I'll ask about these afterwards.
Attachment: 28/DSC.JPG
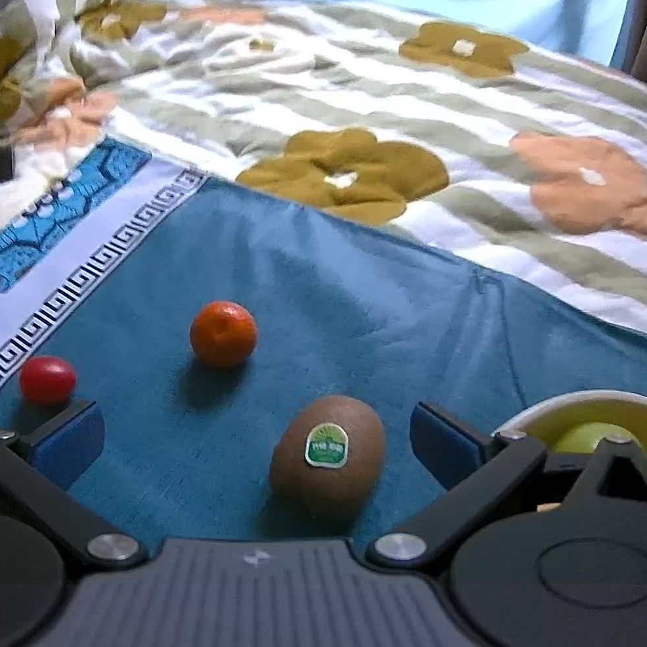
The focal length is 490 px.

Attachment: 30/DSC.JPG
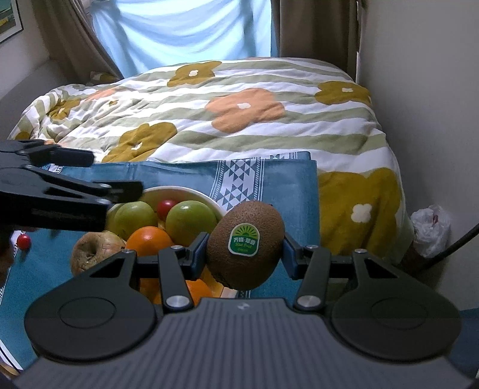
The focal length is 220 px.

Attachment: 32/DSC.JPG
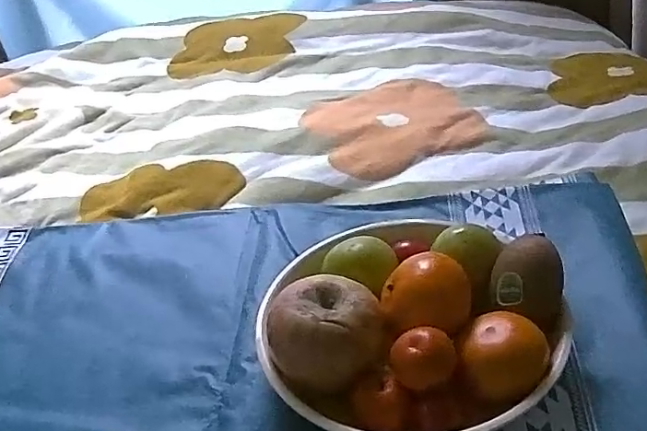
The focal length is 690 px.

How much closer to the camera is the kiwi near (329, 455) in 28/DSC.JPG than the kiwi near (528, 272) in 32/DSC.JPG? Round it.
22 centimetres
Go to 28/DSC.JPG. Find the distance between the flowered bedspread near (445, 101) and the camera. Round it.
~78 centimetres
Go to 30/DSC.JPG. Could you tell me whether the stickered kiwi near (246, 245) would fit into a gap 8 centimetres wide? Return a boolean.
true
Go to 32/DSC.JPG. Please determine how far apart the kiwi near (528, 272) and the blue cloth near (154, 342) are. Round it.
~26 centimetres
